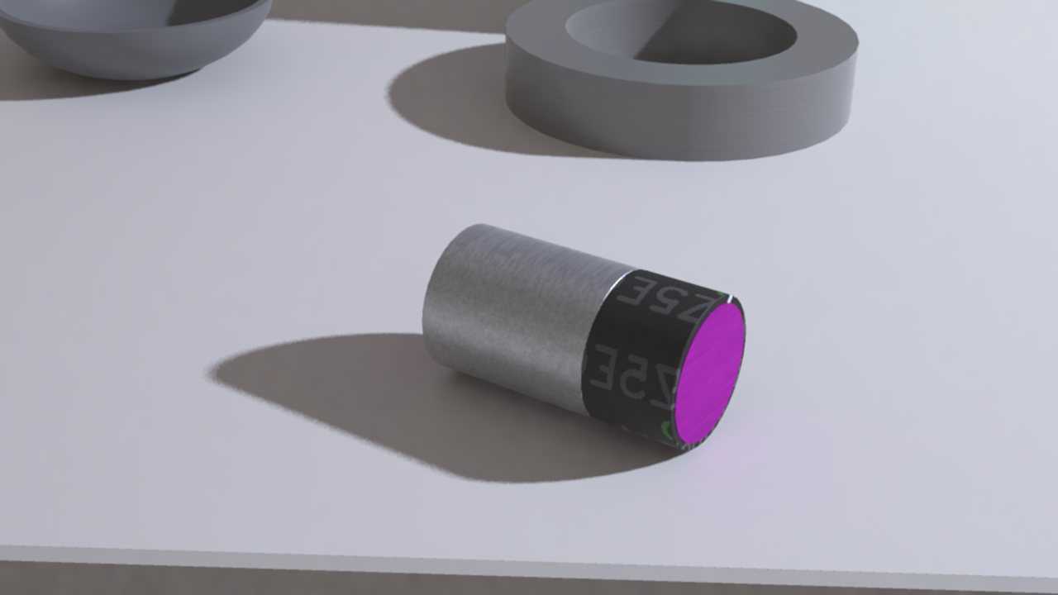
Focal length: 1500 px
Please compare pixel (426, 127) and the battery @ (586, 333) and say which is nearer to the camera. Tell me briefly.
It's the battery @ (586, 333).
Tell me: pixel (341, 10) or pixel (145, 44), which is nearer the camera? Tell me briefly.
Pixel (145, 44) is in front.
How far away from the viewer does pixel (847, 34) sit? (in mm) Tell me briefly.
It's roughly 491 millimetres from the lens.
Estimate the distance between the camera and the bowl @ (131, 45). (in mm) Tell me briefly.
The camera is 479 millimetres from the bowl @ (131, 45).
From where this photo was taken, how far away is pixel (818, 97)? (in mm) Tell me briefly.
I'd say 460 millimetres.
What is the depth value of pixel (865, 217)? (in mm) Tell me briefly.
Around 417 millimetres.
Where along the depth axis is pixel (685, 312), counting from the camera? (in mm) Tell me briefly.
About 294 millimetres.
